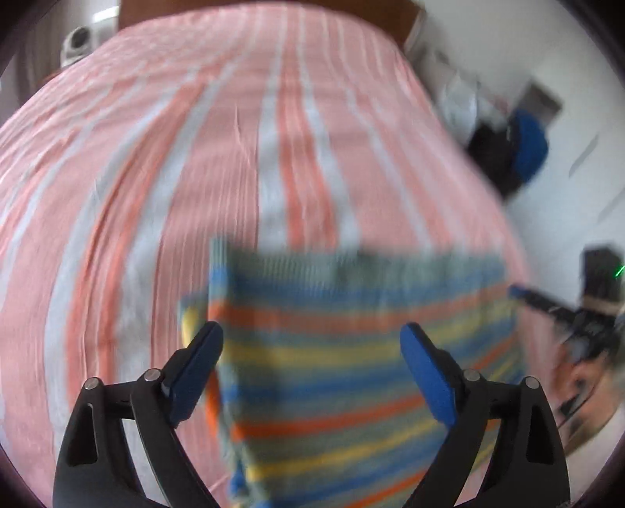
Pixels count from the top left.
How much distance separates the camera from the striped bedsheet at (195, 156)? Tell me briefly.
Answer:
The striped bedsheet at (195, 156) sits about 225 mm away.
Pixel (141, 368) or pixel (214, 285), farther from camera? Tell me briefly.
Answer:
That would be pixel (214, 285).
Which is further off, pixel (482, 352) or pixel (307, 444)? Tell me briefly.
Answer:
I'd go with pixel (482, 352).
